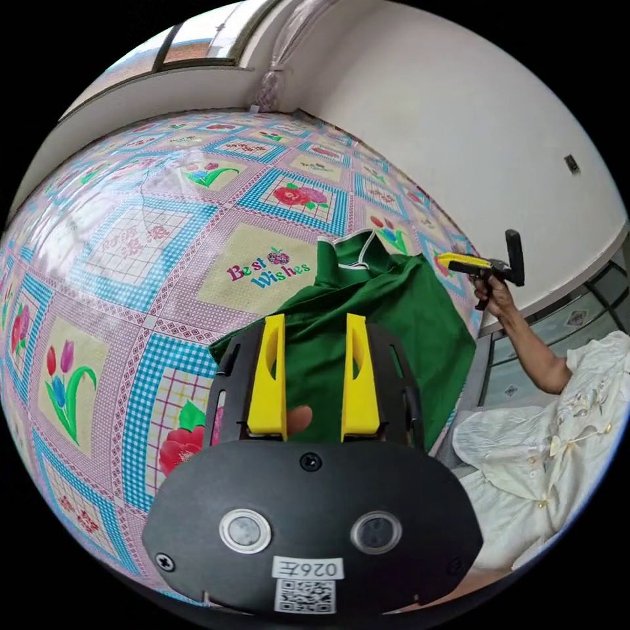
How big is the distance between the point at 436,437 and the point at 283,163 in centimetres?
110.6

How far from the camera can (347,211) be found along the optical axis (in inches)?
23.39

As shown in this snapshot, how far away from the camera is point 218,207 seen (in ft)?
1.291

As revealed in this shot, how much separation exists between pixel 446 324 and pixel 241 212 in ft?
2.357

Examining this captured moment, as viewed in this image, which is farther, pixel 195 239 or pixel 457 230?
pixel 457 230

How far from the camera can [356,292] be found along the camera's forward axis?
40.0cm

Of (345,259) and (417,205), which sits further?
(417,205)

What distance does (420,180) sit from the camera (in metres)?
1.094

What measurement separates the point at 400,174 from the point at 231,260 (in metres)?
1.635

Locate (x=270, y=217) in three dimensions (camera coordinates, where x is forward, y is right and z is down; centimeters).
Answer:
(44.1, -12.6, -27.7)

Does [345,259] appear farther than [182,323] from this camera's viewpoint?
Yes

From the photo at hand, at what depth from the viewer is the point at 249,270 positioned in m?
0.354

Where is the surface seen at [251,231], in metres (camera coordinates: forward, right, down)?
(0.397, -0.157, -0.212)

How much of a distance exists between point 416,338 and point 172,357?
21.62 inches

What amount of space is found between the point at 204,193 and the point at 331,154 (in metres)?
0.887

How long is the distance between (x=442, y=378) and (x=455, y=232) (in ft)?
4.059

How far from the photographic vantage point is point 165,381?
0.222m

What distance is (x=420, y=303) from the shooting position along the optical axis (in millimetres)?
518

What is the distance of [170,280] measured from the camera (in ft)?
0.932

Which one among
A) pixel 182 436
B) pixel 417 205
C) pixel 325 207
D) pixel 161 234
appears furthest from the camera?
pixel 417 205

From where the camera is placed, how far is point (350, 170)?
31.96 inches

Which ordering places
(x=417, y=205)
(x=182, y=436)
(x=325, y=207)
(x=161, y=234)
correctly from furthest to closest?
(x=417, y=205) → (x=325, y=207) → (x=161, y=234) → (x=182, y=436)

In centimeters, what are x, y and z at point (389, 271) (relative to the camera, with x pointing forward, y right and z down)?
(50.5, 21.2, -14.4)
